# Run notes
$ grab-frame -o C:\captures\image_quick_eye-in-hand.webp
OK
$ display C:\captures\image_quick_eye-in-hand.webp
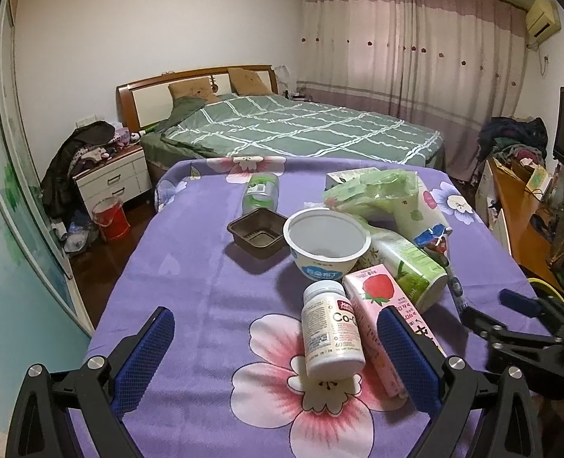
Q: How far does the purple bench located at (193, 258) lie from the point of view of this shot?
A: 308 mm
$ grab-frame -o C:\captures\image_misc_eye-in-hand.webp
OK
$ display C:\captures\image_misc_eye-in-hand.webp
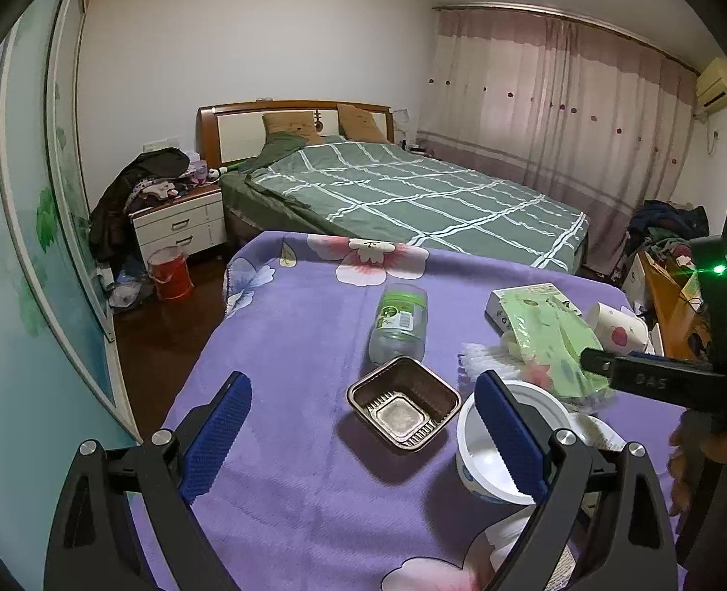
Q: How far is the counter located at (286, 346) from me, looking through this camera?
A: 276 mm
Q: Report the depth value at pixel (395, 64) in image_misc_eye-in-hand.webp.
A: 2384 mm
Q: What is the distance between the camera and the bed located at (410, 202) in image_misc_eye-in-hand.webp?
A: 1255 mm
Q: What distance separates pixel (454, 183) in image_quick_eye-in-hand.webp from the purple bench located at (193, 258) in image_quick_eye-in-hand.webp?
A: 3005 mm
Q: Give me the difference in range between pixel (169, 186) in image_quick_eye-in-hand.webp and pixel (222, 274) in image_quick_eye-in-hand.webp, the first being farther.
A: 216 mm
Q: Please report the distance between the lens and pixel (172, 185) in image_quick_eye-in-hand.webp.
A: 505 mm
